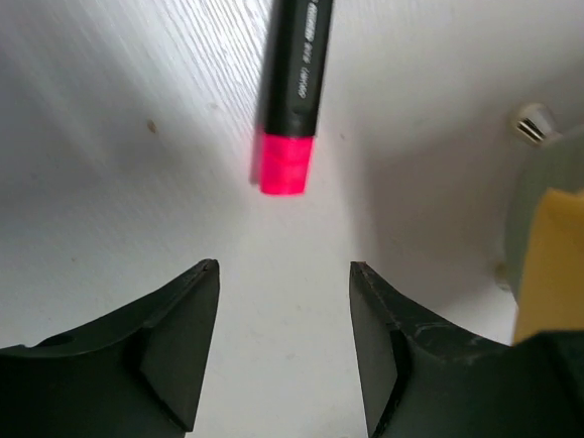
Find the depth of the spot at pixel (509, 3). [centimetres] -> Looks like 22.6 centimetres.
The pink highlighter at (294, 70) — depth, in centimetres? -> About 18.3 centimetres.
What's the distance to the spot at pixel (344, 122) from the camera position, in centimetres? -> The camera is 22.2 centimetres from the spot at pixel (344, 122).
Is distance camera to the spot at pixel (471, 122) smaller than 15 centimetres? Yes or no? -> No
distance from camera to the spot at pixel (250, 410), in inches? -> Maybe 12.4 inches.
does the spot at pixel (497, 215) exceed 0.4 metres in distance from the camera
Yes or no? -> No
